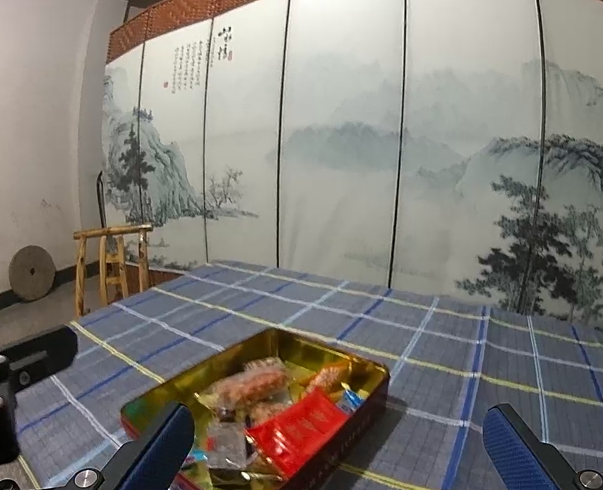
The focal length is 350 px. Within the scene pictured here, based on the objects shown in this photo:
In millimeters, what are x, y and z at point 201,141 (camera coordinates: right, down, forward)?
(-509, -533, 1646)

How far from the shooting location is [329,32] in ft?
3.933

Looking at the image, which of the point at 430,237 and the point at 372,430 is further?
the point at 430,237

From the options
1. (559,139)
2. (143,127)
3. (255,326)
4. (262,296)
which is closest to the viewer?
(255,326)

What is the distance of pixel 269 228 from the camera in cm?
149.6

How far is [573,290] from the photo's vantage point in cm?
91.5

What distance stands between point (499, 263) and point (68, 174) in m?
3.294

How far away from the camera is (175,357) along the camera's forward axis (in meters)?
0.449

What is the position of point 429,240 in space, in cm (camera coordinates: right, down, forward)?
(45.0, -2.6, 116.0)

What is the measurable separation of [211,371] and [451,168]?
1.026 metres

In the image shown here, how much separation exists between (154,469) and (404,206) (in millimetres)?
1206

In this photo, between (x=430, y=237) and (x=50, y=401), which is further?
(x=430, y=237)

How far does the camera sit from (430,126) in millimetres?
1092

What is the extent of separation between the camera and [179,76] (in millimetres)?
1626

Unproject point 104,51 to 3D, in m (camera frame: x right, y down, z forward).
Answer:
(-1.904, -1.937, 2.527)

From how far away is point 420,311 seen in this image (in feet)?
2.032

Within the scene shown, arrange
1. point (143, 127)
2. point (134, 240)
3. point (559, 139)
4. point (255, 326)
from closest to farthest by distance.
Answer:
point (255, 326), point (559, 139), point (143, 127), point (134, 240)

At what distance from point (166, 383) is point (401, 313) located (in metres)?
0.437

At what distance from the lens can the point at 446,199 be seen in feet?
3.630

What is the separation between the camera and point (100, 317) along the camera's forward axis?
57.1 cm

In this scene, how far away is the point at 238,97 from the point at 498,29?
1114mm

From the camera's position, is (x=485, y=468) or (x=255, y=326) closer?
(x=485, y=468)

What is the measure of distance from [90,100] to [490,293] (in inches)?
135.06
